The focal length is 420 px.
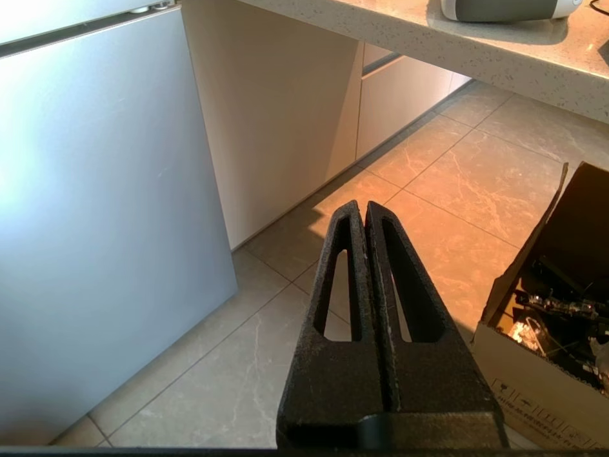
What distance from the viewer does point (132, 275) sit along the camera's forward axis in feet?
2.891

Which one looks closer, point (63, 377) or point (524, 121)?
point (63, 377)

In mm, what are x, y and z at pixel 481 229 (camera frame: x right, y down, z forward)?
(604, 2, 1383)

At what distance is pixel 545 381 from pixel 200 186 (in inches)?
30.77

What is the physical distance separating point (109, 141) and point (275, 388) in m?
0.667

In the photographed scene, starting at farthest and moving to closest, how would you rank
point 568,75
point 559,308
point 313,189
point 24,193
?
point 313,189
point 559,308
point 24,193
point 568,75

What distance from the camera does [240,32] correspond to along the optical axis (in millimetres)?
878

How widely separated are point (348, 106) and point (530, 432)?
3.313ft

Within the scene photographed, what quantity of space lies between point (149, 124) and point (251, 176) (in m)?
0.407

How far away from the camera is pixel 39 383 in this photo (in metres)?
0.835

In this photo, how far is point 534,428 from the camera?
87.5 cm

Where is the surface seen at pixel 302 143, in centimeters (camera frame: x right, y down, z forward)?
(-0.6, -25.1, 122.7)

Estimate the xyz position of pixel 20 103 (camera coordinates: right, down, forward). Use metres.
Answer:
(-0.388, -0.171, 0.584)

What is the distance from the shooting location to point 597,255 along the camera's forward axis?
1031mm

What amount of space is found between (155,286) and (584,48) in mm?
878

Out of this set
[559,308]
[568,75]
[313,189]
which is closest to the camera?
[568,75]

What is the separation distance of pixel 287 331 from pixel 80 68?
0.779 m

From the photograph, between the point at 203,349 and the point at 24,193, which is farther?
the point at 203,349

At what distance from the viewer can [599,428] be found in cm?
71.9

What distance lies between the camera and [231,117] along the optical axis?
0.978 m

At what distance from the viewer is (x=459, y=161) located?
1658 millimetres

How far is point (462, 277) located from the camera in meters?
1.243

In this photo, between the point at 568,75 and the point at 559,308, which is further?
the point at 559,308
